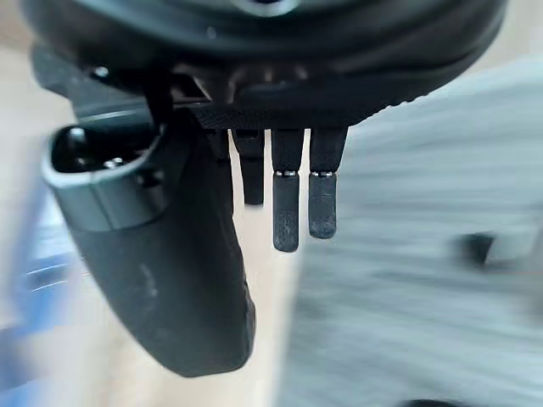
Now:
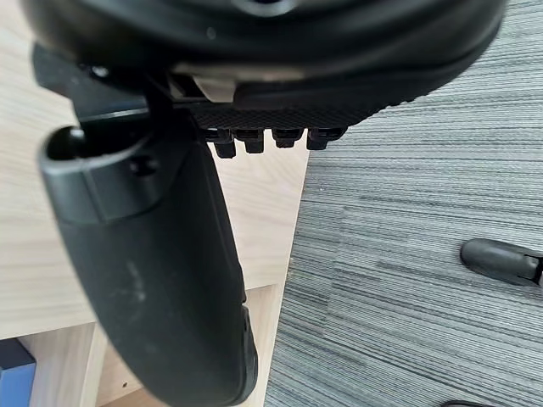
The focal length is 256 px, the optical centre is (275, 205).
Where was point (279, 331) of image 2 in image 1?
[287, 343]
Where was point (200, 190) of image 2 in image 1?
on the gripper
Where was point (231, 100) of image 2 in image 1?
on the gripper
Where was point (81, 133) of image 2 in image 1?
on the gripper
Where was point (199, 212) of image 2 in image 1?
on the gripper
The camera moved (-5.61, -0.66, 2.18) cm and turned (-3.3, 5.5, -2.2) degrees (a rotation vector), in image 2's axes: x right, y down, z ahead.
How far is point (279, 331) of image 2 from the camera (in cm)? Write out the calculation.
Same point in image 1: (287, 343)
Lens distortion: small
Corrected for the turn = (287, 343) rotated by (3.3, -5.5, 2.2) degrees = (258, 325)
Shift in x = 258 − 279 = -21 px
Pixels from centre = 258 − 275 = -17 px
Depth = (focal length × move right − pixels from centre × move ahead) / shift = (256 × (-5.61) − (-17) × 2.18) / (-21) = (-1436.16 − (-37.06)) / (-21) = -1399.1 / (-21) = 66.6 cm
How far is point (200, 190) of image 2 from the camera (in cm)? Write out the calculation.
Same point in image 1: it moves with the camera, so can't triangulate
Estimated depth ≈ 6.4 cm
